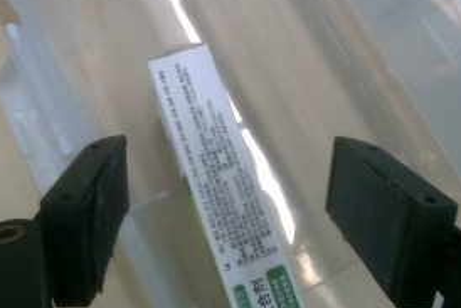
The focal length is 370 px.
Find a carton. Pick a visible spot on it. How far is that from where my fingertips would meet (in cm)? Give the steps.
Where the fingertips would meet: at (223, 157), depth ≈ 11.2 cm
Carton: at (221, 187), depth ≈ 14.8 cm
Forward = object depth - fingertip depth = 14.8 - 11.2 = 3.6 cm
Right of the fingertips ≈ 0.2 cm
Down from the fingertips ≈ 1.4 cm
Total distance = √(forward² + right² + down²) = √(3.6² + 0.2² + 1.4²) = 3.9 cm
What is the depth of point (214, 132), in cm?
15.1
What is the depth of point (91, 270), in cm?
7.2
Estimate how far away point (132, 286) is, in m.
0.232
